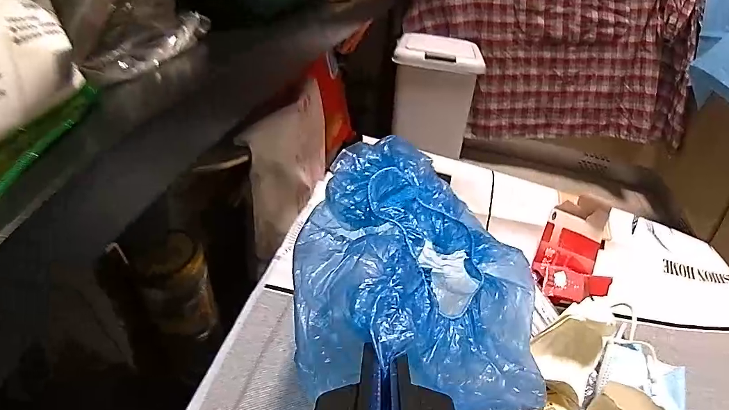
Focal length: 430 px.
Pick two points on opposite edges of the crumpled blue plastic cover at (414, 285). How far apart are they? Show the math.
Physical span ≈ 8.7 cm
Edge pixels: (293, 290), (534, 282)
Apparent span = √((534 - 293)² + (290 - 282)²) = 241 px
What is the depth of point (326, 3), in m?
0.48
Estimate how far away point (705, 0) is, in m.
0.72
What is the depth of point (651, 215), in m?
1.08
